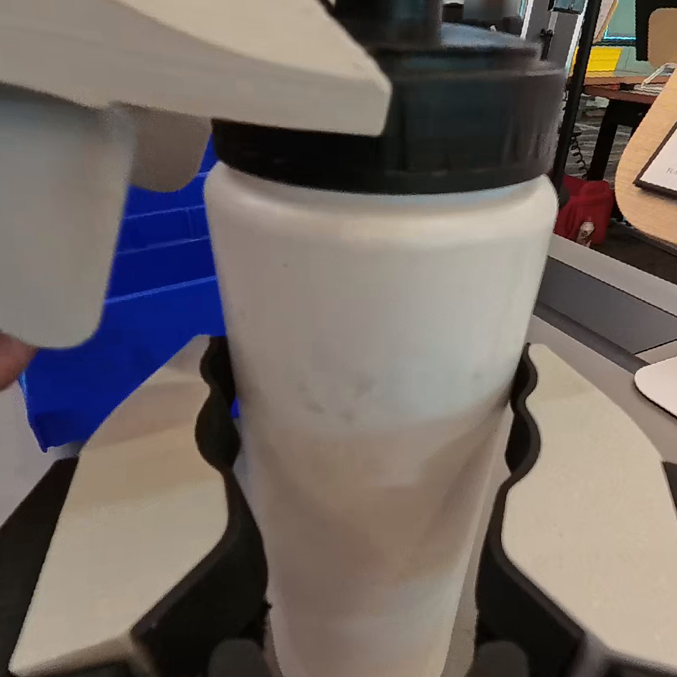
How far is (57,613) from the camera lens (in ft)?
0.21

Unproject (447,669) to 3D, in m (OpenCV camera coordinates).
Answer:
(0.044, 0.133, 0.187)

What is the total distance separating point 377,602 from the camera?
0.412 feet

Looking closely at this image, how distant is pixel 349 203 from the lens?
8.2 centimetres

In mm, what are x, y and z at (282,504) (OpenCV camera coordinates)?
(-13, 41, 120)

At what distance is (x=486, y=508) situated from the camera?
259 millimetres

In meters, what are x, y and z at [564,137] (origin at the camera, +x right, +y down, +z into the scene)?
(0.440, -0.379, 0.980)

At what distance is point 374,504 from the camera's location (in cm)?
11.0

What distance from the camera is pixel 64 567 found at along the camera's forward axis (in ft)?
0.23

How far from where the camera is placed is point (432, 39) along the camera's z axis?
0.08 metres

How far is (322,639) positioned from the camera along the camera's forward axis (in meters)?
0.14

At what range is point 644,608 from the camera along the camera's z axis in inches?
2.31
